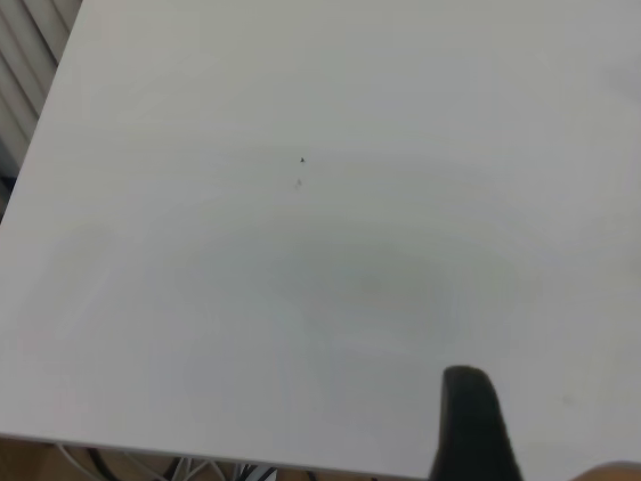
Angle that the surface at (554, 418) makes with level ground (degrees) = 0
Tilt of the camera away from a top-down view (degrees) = 30
